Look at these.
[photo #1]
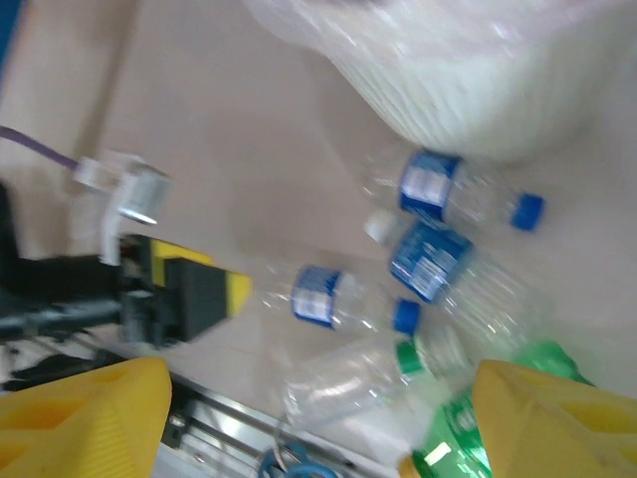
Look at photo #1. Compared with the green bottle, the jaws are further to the left in the image.
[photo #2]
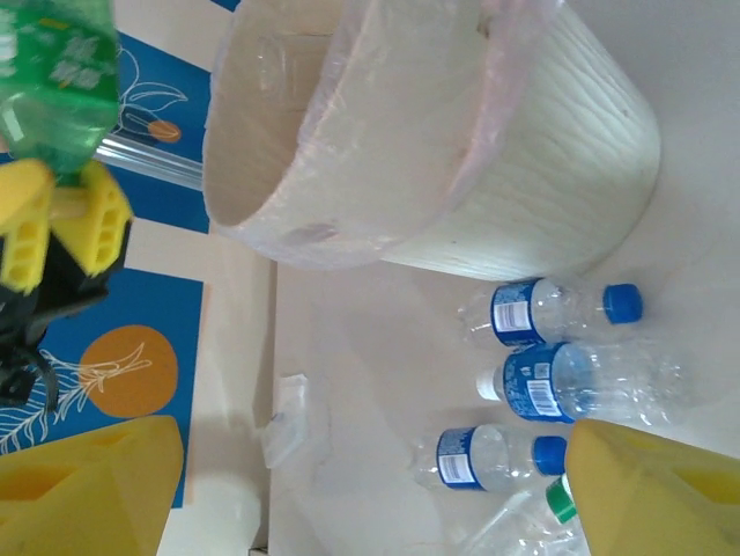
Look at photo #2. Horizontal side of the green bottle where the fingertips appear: right
